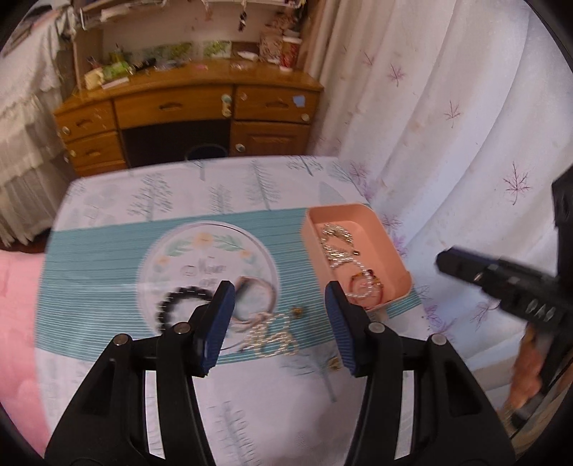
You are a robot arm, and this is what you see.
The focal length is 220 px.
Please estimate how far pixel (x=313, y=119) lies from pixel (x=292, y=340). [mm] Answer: 876 millimetres
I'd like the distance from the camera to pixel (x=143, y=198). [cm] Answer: 34.9 centimetres
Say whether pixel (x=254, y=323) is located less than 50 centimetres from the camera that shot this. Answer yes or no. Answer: Yes
